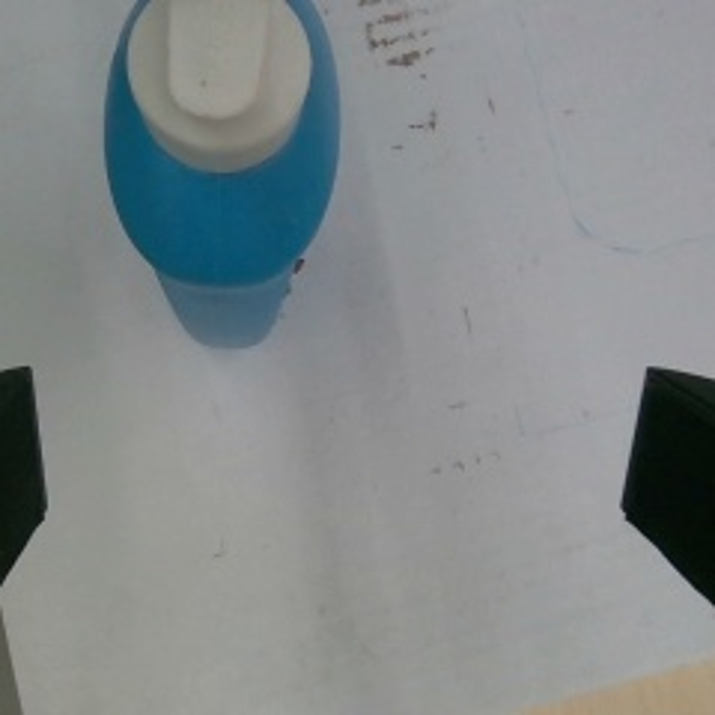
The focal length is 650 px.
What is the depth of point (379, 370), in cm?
30.2
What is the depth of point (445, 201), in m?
0.309
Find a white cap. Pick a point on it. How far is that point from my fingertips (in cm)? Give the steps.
Where the fingertips would meet: pixel (324, 394), depth ≈ 11.2 cm
White cap: pixel (218, 61), depth ≈ 10.7 cm
Ahead = object depth - fingertip depth = 10.7 - 11.2 = -0.5 cm
Right of the fingertips ≈ -1.8 cm
Down from the fingertips ≈ -5.6 cm
Total distance = sqrt(ahead^2 + right^2 + down^2) = sqrt((-0.5)^2 + (-1.8)^2 + (-5.6)^2) = 5.9 cm
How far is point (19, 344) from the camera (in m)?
0.294
